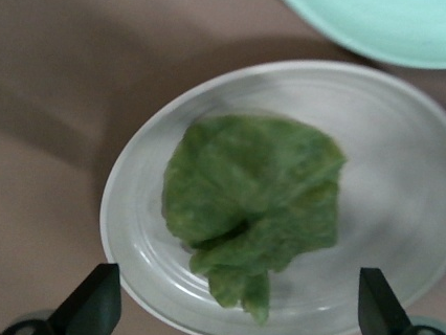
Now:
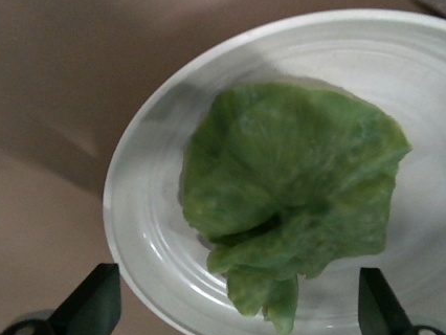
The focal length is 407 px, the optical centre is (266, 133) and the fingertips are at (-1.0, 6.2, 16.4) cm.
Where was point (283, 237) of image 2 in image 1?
[250, 238]
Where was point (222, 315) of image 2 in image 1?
[205, 309]
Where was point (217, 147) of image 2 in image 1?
[190, 169]
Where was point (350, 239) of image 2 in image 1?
[306, 236]
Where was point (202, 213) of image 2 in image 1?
[182, 224]
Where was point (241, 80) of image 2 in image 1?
[205, 114]
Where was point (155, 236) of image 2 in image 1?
[144, 246]
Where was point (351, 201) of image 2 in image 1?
[302, 205]
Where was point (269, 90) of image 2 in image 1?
[228, 122]
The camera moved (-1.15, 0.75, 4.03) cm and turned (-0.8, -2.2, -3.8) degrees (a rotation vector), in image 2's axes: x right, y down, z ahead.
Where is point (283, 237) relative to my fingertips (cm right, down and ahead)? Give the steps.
In image 1: (250, 238)
Lens distortion: small
Without the rotation = (250, 238) rotated by (0.8, 2.2, 3.8) degrees = (259, 231)
Parallax in x = 259 - 283 = -24 px
Pixels from centre = 259 - 266 = -7 px
Depth = (focal length * move right - pixels from centre * move ahead) / parallax = (407 * (-1.15) - (-7) * 4.03) / (-24) = (-468.05 - (-28.21)) / (-24) = -439.84 / (-24) = 18.3 cm
Right of the camera = (x - centre x) * depth / focal length = (283 - 266) * 18.3 / 407 = 0.8 cm
Down from the camera = (y - centre y) * depth / focal length = (237 - 133) * 18.3 / 407 = 4.7 cm
From the fingertips = (right, down, depth) - fingertips = (0.8, 4.7, 18.3) - (-1.0, 6.2, 16.4) = (1.8, -1.5, 1.9) cm
Between the fingers? no
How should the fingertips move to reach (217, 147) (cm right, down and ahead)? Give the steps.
In image 1: (190, 169)
Lens distortion: small
Without the rotation = (190, 169) rotated by (0.8, 2.2, 3.8) degrees = (204, 159)
Parallax in x = 204 - 217 = -13 px
Pixels from centre = 204 - 266 = -62 px
Depth = (focal length * move right - pixels from centre * move ahead) / parallax = (407 * (-1.15) - (-62) * 4.03) / (-13) = (-468.05 - (-249.86)) / (-13) = -218.19 / (-13) = 16.8 cm
Right of the camera = (x - centre x) * depth / focal length = (217 - 266) * 16.8 / 407 = -2.0 cm
Down from the camera = (y - centre y) * depth / focal length = (147 - 133) * 16.8 / 407 = 0.6 cm
From the fingertips = (right, down, depth) - fingertips = (-2.0, 0.6, 16.8) - (-1.0, 6.2, 16.4) = (-1.0, -5.6, 0.4) cm
Between the fingers? no
